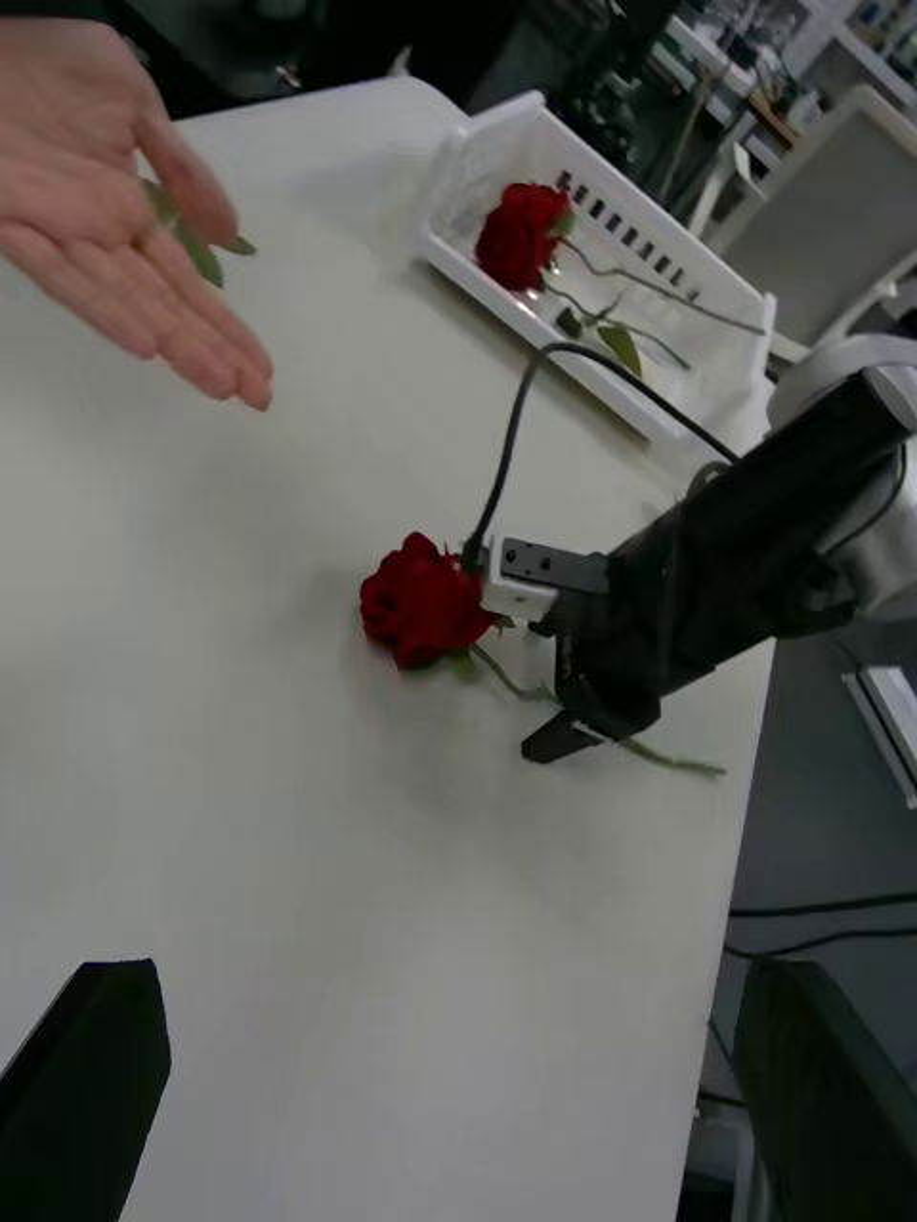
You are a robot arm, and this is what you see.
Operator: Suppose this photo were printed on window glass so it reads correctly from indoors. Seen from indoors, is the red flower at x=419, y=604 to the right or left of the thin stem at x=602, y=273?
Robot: left
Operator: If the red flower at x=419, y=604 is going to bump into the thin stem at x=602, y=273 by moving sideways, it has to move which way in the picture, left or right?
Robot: right
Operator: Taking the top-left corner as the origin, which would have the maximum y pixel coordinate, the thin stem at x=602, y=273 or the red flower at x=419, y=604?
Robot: the red flower
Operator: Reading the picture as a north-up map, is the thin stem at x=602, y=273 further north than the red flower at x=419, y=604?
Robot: yes
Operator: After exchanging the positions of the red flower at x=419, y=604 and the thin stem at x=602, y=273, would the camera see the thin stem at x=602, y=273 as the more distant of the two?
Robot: no
